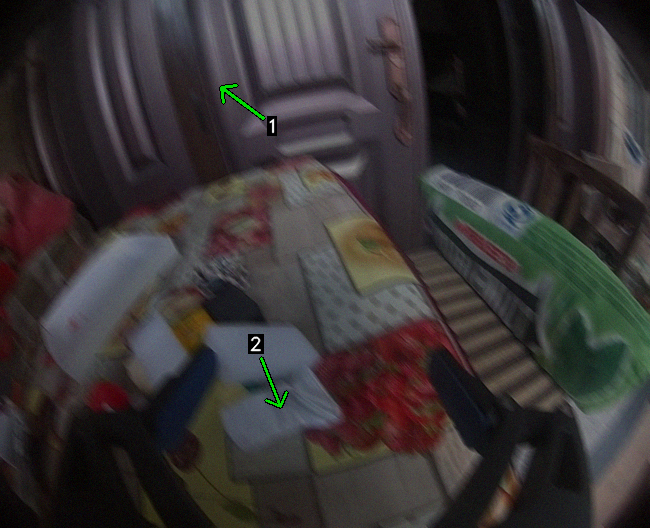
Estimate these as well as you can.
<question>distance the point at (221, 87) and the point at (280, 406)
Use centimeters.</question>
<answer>93.7</answer>
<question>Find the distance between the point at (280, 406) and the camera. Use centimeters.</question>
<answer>15.8</answer>
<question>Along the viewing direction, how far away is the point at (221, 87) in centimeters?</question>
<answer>63.3</answer>
